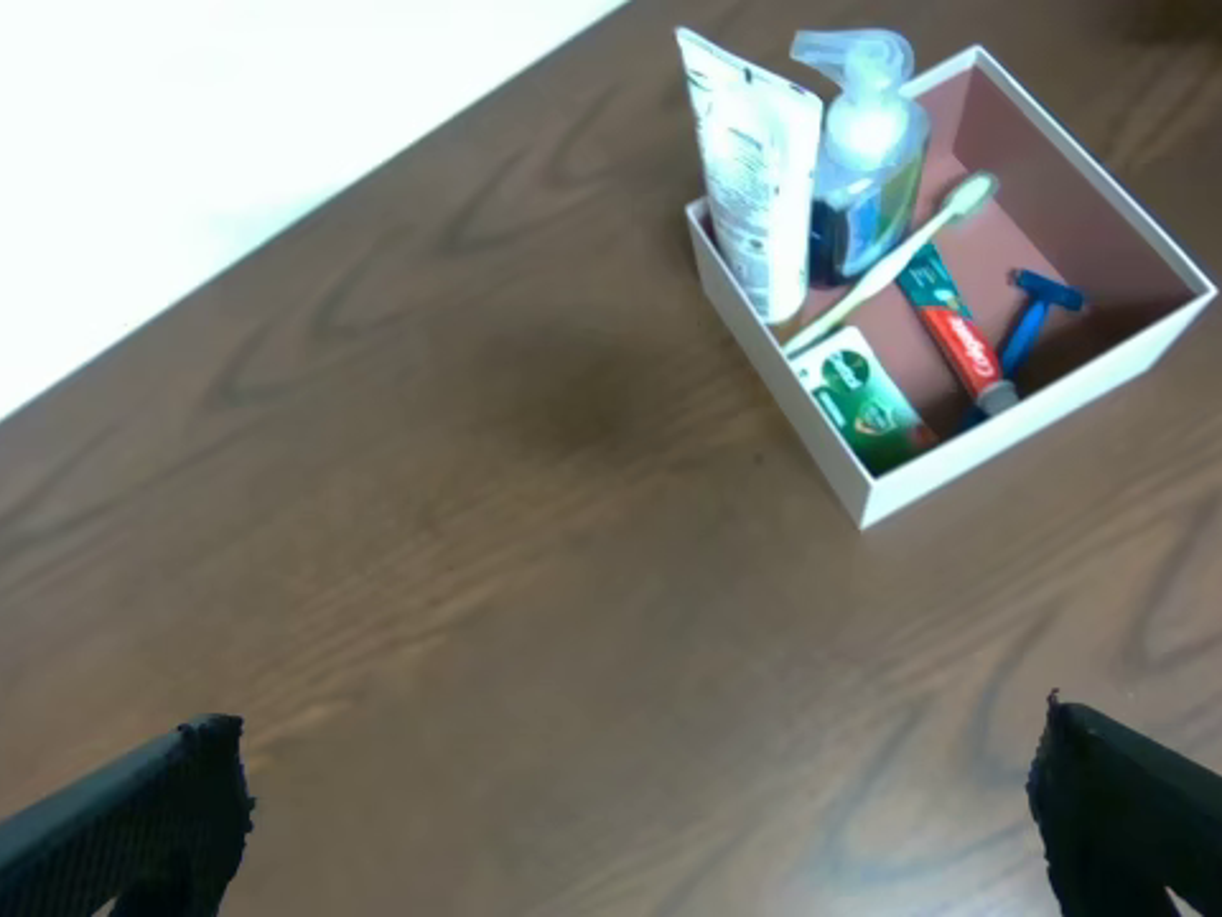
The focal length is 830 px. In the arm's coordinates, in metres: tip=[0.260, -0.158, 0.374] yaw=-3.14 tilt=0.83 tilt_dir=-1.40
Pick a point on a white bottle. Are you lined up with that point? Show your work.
White bottle: at (874, 149)
Where the gripper would land if lowered vertically: (742, 768)
Gap right in the image ≈ 0.083 m
Gap up in the image ≈ 0.292 m
Image right, in the arm's axes = (cos(yaw), sin(yaw)) = (cos(-3.14), sin(-3.14)) = (-1.000, -0.002)
Image up, in the arm's axes = (-sin(yaw), cos(yaw)) = (0.002, -1.000)
Move = gap right × image right + gap up × image up = 0.083 × (-1.000, -0.002) + 0.292 × (0.002, -1.000) = (-0.082, -0.292) m
Goal = tip + move = (0.260, -0.158) + (-0.082, -0.292) = (0.178, -0.450) m
Distance to move = √((-0.082)² + (-0.292)²) = 0.303 m
Lined up (within 0.02 m)? 0.303 ≥ 0.02, so no
